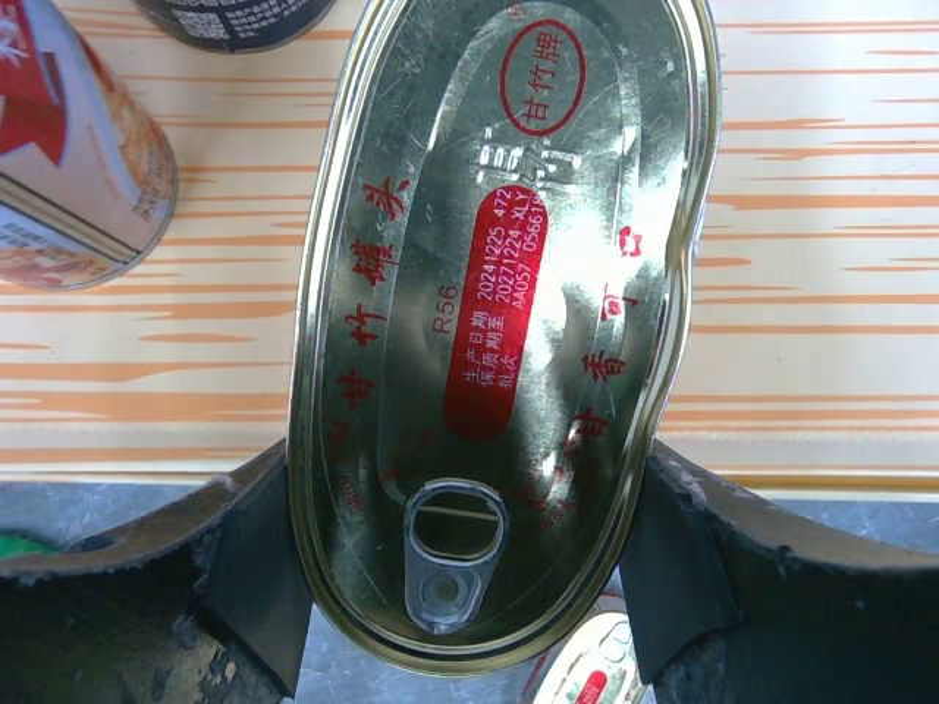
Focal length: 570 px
[request] how far ahead along the gripper direction is the tall can located at (x=213, y=25)
Report lengths in m. Leave out the unit.
[reply] 0.094
[request] Side offset from my fingertips to the tall can located at (x=213, y=25), in m? Leave out the unit. Positive means right.
[reply] -0.072
[request] Left of the end effector or right of it, where's the tin located at (x=85, y=160)?
[reply] left
[request] What advance is still needed to bring the fingertips level with the tin located at (x=85, y=160), in m? Leave out the unit.
[reply] 0.035
